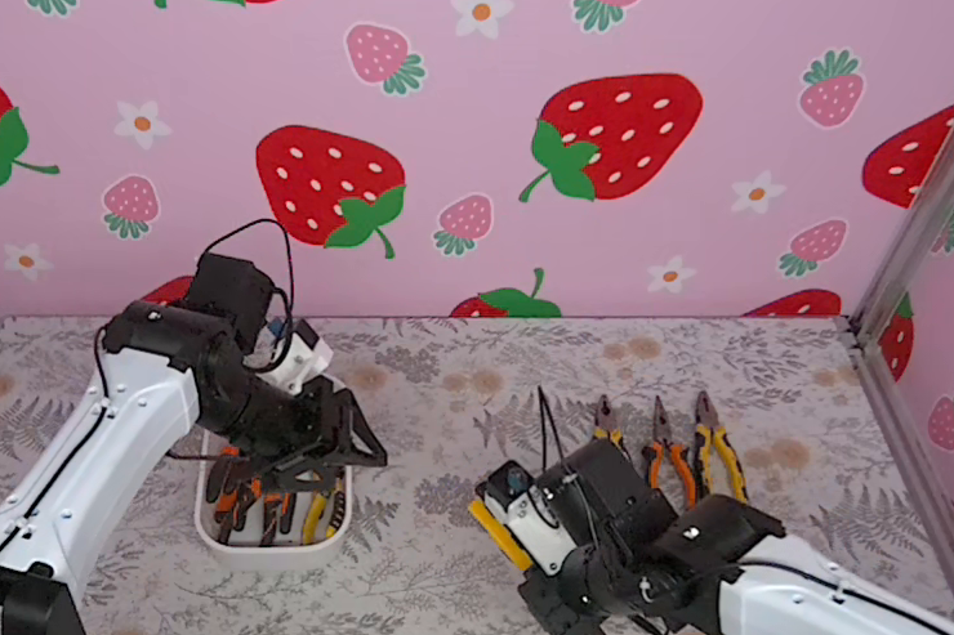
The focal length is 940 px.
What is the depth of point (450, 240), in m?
1.18
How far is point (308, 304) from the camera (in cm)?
124.7
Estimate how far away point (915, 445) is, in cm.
116.9
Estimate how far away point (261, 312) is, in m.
0.75
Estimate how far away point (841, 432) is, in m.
1.13
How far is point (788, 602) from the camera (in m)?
0.54
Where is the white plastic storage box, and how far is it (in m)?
(228, 555), 0.972 m
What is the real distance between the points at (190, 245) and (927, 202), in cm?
88.6
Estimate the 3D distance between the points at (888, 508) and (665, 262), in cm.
39.2
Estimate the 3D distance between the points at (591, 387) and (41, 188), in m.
0.70
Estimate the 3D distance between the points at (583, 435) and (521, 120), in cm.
37.1
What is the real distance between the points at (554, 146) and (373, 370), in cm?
34.4
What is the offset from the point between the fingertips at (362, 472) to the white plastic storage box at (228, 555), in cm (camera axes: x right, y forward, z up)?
-14.0, 13.0, -9.5
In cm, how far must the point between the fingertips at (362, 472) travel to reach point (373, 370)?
36.1
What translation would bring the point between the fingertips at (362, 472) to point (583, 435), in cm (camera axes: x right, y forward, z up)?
26.0, 27.9, 2.5
